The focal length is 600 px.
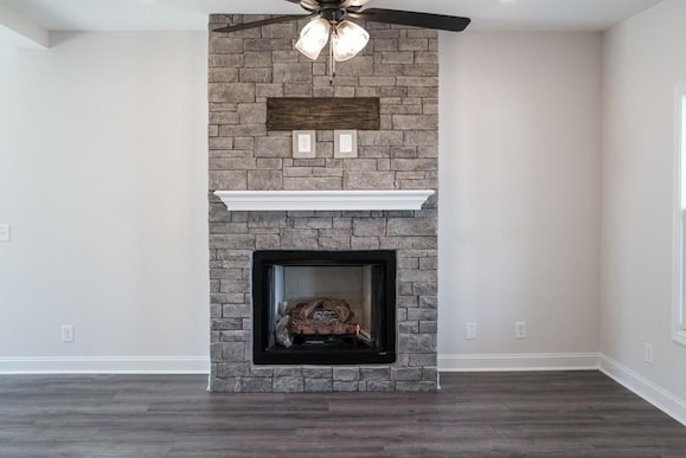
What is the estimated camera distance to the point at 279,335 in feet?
13.5

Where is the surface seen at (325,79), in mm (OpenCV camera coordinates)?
(-116, -974, 3899)

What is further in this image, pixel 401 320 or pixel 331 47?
pixel 401 320

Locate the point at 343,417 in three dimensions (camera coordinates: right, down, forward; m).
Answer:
(0.00, 1.09, 3.47)

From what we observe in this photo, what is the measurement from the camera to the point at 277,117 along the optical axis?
12.7 feet

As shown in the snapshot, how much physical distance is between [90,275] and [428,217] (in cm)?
244

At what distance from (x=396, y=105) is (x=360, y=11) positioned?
146 cm

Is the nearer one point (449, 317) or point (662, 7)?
point (662, 7)

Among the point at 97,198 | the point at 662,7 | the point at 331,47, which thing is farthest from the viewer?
the point at 97,198

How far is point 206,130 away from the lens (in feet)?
14.0

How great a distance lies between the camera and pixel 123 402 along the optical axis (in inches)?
146

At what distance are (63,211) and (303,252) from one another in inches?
70.9

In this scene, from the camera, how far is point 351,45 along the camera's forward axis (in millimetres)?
2494

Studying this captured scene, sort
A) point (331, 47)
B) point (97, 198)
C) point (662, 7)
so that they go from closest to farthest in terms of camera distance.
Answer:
1. point (331, 47)
2. point (662, 7)
3. point (97, 198)

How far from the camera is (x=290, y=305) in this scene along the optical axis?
430 cm

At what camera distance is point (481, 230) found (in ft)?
14.3

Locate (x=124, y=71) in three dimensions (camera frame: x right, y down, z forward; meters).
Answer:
(-1.55, -1.12, 4.22)

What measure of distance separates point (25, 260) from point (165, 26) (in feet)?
6.39

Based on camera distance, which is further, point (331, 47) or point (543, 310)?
point (543, 310)

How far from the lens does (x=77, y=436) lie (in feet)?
10.5

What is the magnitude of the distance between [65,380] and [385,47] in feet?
10.4

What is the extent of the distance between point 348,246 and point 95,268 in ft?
6.11

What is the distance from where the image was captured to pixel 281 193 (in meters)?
3.76
